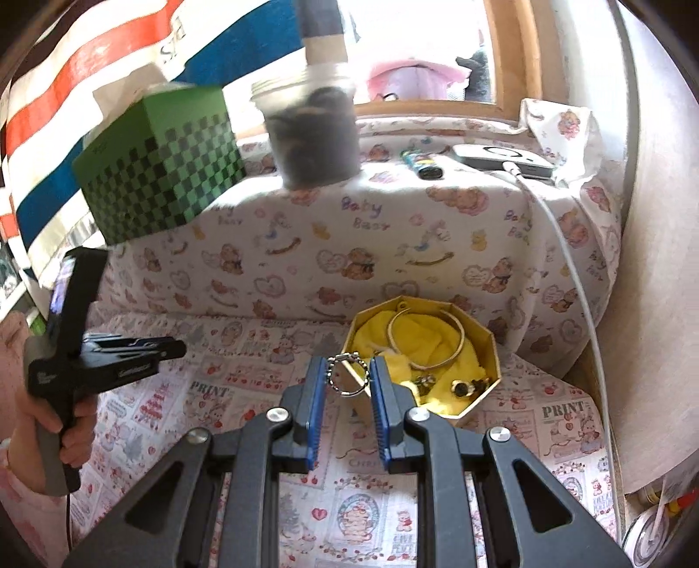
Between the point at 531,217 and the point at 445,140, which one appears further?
the point at 445,140

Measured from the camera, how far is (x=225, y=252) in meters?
0.254

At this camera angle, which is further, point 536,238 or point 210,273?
point 210,273

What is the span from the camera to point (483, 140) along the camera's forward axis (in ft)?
0.773

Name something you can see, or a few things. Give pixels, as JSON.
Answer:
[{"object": "jewelry box", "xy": [475, 393]}]

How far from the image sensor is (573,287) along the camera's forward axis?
20.7 centimetres

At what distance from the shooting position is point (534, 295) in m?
0.198

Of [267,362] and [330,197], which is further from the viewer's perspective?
[267,362]

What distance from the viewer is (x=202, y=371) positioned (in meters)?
0.258

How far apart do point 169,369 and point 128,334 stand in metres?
0.155

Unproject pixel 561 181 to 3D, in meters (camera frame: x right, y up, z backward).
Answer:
(0.191, 0.101, -0.167)

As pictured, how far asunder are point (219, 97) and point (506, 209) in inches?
12.79

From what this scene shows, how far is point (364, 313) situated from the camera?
22.7 cm

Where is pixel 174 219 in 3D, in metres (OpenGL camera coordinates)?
(-0.165, 0.072, -0.210)

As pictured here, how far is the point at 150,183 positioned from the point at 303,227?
6.19 inches

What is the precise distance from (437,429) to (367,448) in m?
0.130

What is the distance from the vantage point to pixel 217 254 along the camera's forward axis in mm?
257

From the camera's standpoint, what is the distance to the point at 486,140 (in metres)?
0.235
